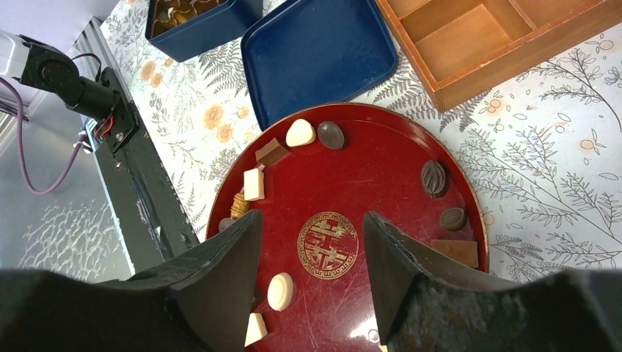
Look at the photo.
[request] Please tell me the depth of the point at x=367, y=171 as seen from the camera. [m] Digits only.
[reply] 0.332
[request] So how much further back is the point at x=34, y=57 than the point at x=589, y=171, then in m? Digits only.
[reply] 0.202
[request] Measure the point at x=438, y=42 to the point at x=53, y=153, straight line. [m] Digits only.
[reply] 0.765
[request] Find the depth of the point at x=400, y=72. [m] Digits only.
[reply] 0.346
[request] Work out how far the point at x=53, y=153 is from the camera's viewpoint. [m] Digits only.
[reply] 0.665
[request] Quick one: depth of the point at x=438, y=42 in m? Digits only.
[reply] 0.328
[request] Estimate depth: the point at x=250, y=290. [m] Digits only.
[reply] 0.122
